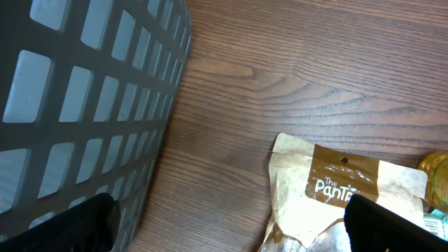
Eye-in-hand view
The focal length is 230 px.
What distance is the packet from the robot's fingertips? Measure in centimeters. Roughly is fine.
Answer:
18
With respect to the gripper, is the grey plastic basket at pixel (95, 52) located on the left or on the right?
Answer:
left
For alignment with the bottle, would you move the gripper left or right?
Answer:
right
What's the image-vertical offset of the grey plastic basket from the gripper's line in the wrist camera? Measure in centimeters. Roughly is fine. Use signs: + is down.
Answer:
-5
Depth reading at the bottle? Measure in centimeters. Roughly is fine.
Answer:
23
